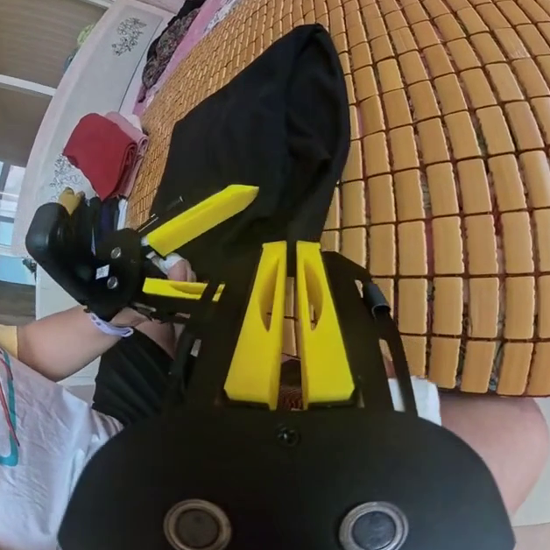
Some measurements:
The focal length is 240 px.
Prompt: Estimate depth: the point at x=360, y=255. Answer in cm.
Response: It's 19cm away.

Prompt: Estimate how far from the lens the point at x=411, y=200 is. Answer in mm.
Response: It's 158mm away.

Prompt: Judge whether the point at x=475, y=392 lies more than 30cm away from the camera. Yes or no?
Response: no

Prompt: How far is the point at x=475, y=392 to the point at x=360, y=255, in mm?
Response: Close to 138mm.

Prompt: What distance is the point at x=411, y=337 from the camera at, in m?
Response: Around 0.16m.

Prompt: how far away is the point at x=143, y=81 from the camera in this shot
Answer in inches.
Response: Around 39in.

